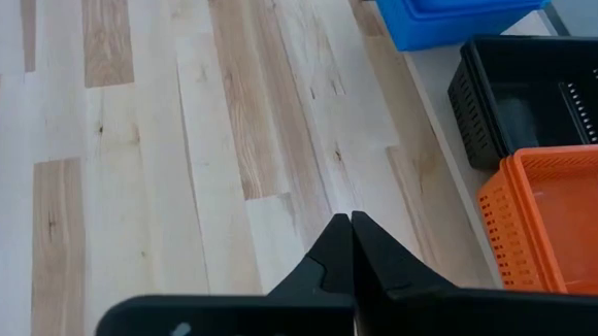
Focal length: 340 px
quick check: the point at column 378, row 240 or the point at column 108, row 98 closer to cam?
point at column 378, row 240
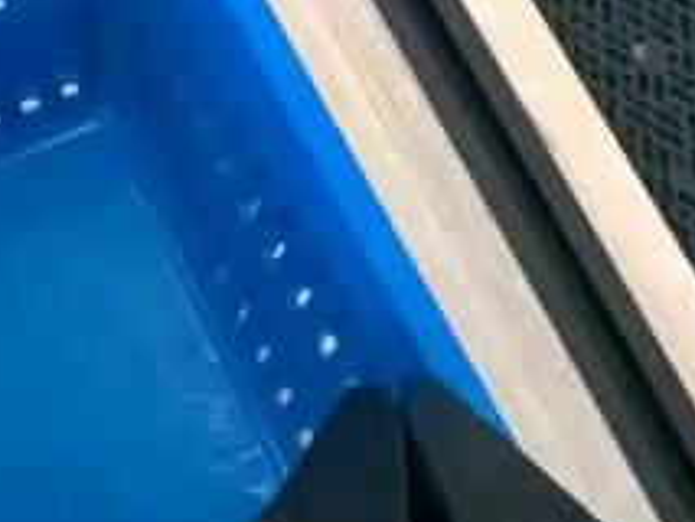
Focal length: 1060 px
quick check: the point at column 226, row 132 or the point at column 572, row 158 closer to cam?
point at column 226, row 132
